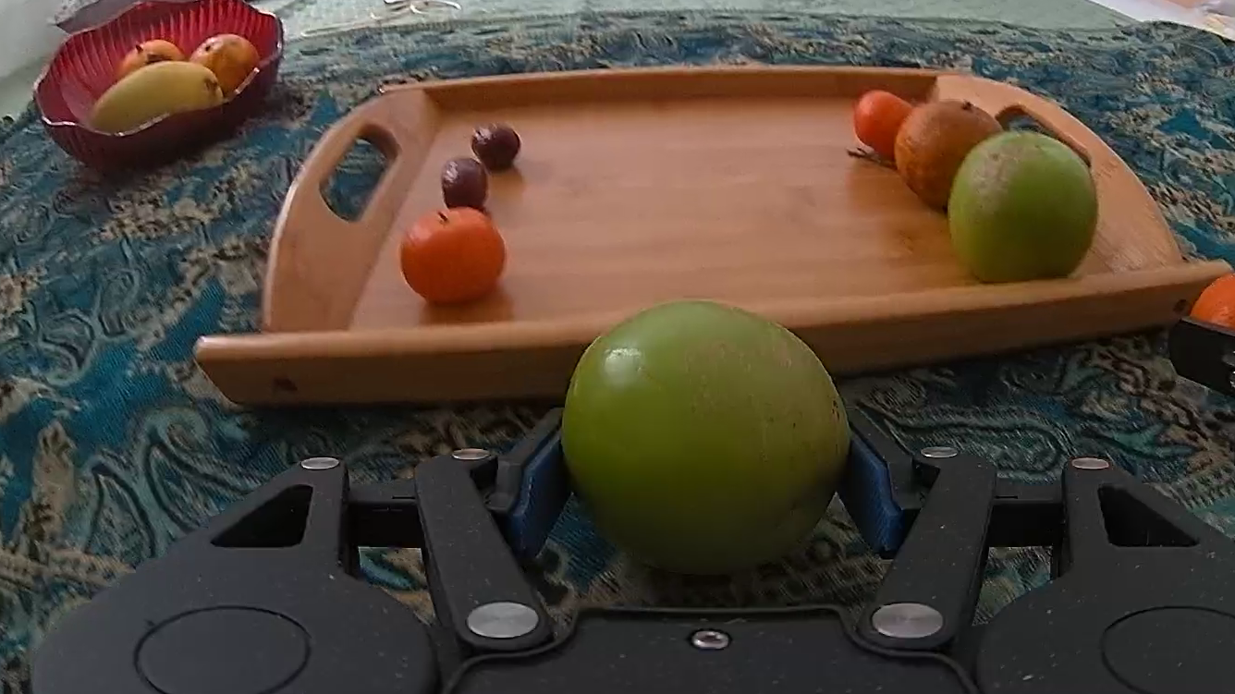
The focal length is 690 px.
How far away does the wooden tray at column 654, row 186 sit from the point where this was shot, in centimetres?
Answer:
30.8
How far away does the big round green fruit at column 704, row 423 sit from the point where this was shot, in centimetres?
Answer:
11.2
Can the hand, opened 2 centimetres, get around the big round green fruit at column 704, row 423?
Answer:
no
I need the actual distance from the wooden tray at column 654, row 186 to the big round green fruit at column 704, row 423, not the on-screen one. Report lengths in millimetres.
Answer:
206
